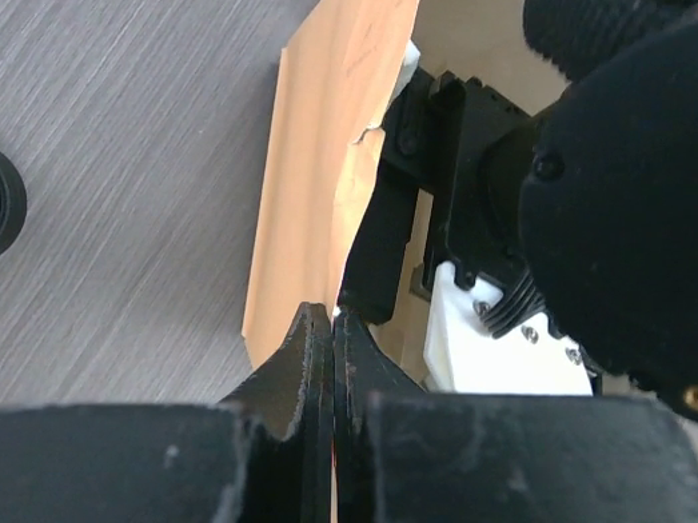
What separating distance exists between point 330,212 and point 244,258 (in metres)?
0.261

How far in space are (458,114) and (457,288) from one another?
0.207 feet

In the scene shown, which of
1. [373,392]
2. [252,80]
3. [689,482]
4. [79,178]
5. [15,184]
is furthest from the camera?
[252,80]

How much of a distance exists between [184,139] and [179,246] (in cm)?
7.7

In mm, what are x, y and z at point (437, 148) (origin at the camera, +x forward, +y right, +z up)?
(189, 32, 41)

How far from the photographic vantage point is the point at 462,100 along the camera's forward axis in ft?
0.601

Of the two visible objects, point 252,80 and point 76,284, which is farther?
point 252,80

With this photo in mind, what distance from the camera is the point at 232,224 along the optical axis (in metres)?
0.384

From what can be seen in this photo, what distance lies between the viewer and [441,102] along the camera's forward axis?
19.2 centimetres

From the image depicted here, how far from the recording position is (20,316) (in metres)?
0.348

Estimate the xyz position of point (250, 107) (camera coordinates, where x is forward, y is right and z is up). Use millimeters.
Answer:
(384, -73, 114)

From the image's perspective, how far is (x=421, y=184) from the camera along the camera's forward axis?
0.185 m

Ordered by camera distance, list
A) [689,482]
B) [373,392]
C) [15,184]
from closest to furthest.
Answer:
[689,482] < [373,392] < [15,184]

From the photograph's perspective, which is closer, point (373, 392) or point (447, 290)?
point (373, 392)

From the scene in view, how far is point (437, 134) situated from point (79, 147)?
27.2 cm

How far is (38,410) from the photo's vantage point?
0.111 ft

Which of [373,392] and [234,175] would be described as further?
[234,175]

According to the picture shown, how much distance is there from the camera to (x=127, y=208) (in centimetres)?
36.4

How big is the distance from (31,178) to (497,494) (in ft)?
1.284

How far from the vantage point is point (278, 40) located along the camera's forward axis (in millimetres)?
388

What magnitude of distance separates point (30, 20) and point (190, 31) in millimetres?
104

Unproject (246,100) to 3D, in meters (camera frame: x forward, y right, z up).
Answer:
(0.383, -0.076, 0.119)

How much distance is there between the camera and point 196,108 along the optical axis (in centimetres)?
37.4
